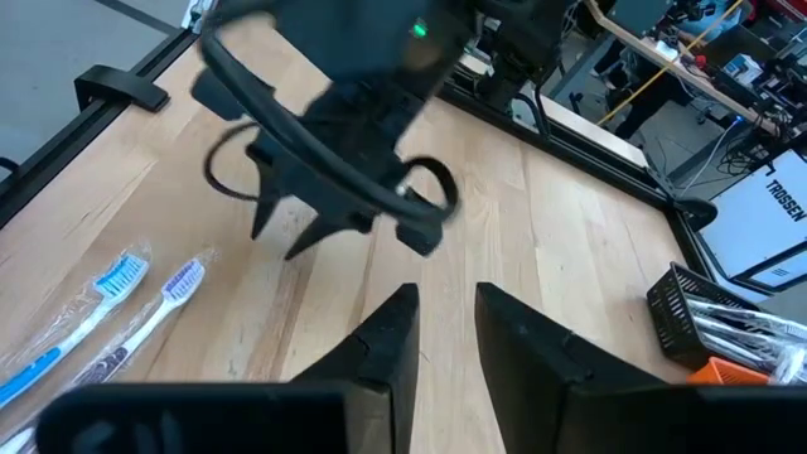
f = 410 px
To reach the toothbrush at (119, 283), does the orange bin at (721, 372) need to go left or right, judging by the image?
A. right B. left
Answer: B.
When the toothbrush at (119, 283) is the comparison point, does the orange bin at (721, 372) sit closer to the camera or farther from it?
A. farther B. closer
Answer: A.
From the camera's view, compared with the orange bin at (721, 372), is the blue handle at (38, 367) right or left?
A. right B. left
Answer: B.
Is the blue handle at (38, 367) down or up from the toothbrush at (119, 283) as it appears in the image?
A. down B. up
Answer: A.
